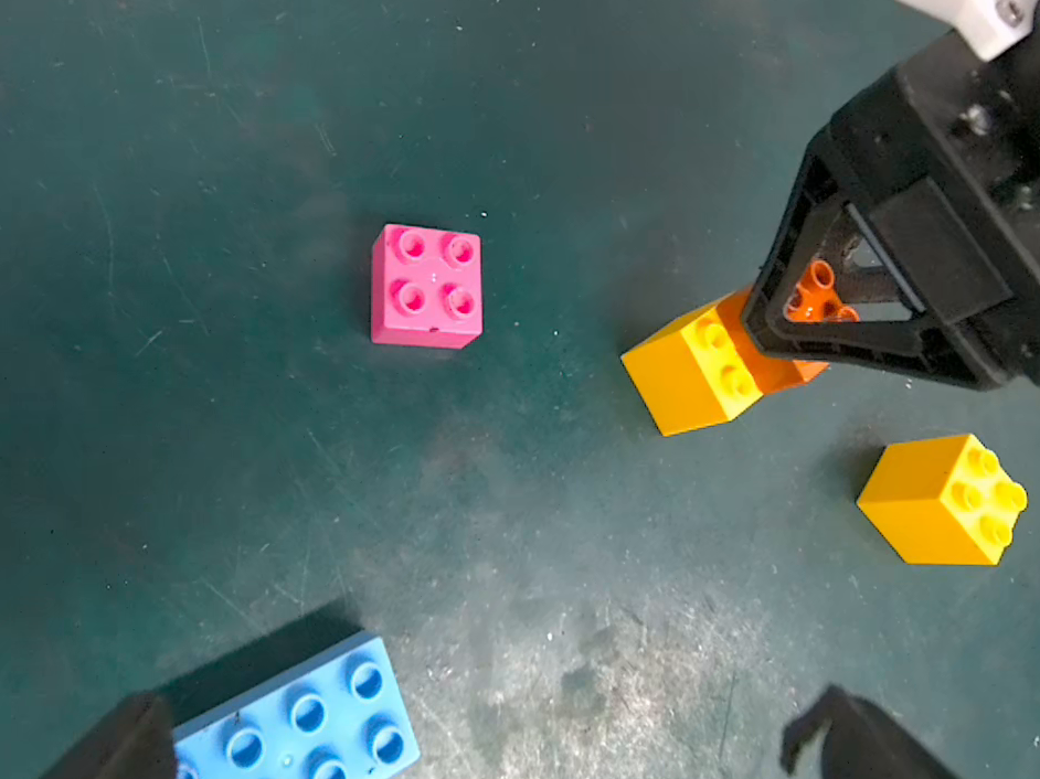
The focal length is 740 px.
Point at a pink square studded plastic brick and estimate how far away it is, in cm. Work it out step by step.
Location: (428, 264)
Endpoints: (372, 286), (480, 286)
Apparent size = 480 - 372 = 108 px
True size ≈ 3.3 cm
Distance from the camera = focal length · true size / apparent size = 740 · 3.3 / 108 = 22.6 cm
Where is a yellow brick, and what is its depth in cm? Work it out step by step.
Location: (943, 502)
Endpoints: (897, 551), (994, 454)
Apparent size = √((994 - 897)² + (551 - 454)²) = 137 px
True size ≈ 4.9 cm
Distance from the camera = focal length · true size / apparent size = 740 · 4.9 / 137 = 26.5 cm
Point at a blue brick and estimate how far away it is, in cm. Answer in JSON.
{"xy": [288, 750], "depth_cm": 18.3}
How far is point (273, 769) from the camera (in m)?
0.18
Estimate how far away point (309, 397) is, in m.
0.22
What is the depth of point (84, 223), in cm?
21.2
